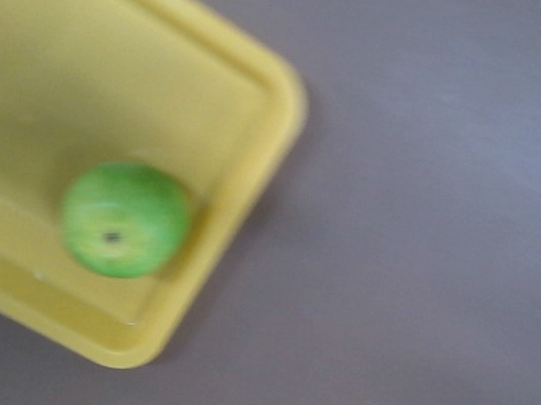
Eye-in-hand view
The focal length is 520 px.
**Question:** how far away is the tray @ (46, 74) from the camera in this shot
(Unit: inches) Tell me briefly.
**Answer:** Around 14.2 inches.

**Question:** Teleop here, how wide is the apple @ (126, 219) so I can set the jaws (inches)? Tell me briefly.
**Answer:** Something like 3.1 inches.

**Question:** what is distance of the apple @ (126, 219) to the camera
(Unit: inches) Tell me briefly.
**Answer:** 12.4 inches or so.

